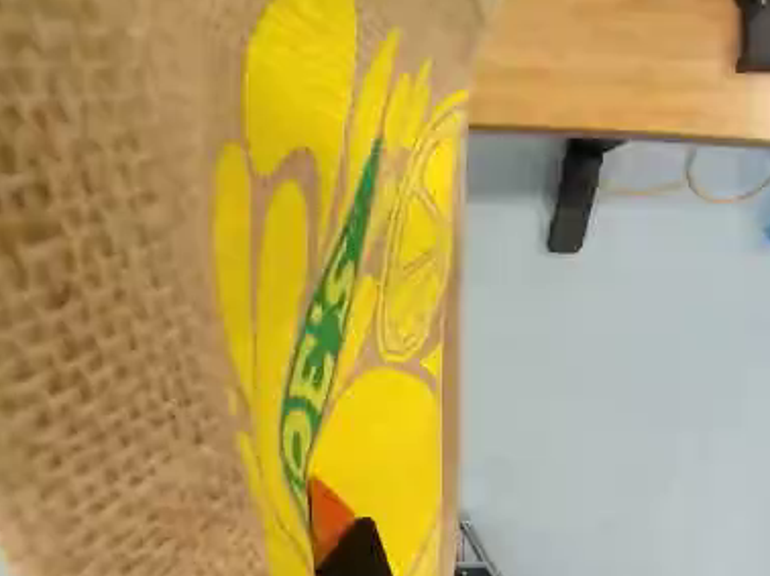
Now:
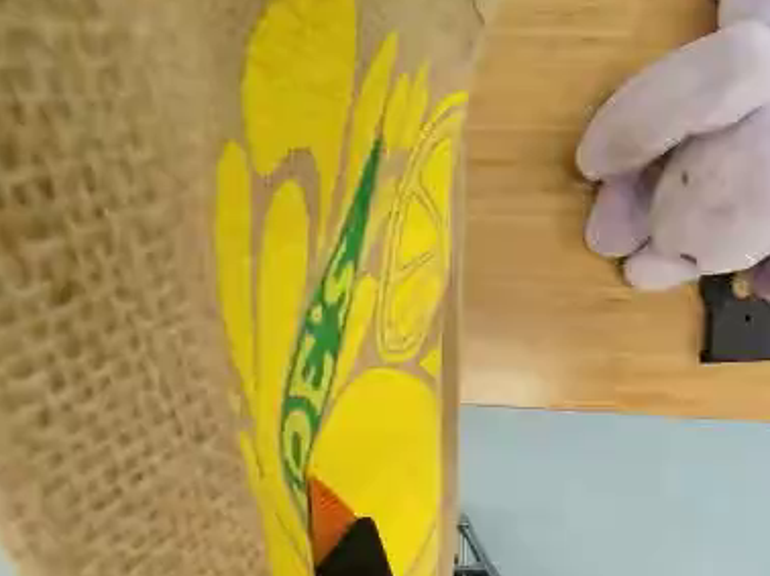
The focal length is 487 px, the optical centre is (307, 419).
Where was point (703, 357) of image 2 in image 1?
[738, 65]
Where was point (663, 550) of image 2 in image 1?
[672, 455]
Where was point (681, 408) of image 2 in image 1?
[715, 125]
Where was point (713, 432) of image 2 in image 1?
[726, 328]
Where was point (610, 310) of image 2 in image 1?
[638, 11]
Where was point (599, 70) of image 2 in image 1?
out of view
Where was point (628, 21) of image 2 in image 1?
out of view
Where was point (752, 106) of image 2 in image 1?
out of view
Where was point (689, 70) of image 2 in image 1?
out of view
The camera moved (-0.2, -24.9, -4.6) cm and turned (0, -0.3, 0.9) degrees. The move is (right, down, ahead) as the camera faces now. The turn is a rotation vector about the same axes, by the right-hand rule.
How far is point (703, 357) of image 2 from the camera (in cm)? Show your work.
In image 1: (738, 65)
Lens distortion: too large to triangulate
Estimated depth ≈ 43.8 cm
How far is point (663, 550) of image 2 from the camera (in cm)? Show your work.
In image 1: (672, 455)
Lens distortion: small
Without the rotation = (672, 455) rotated by (0, 0.3, -0.9) degrees = (677, 449)
Parallax in y = 449 - 550 = -101 px
Pixels from centre = 449 - 419 = 30 px
Depth = (focal length · move down - pixels from centre · move ahead) / parallax = (487 · (-24.9) - 30 · (-4.6)) / (-101) = (-12126.3 - (-138)) / (-101) = -11988.3 / (-101) = 118.7 cm
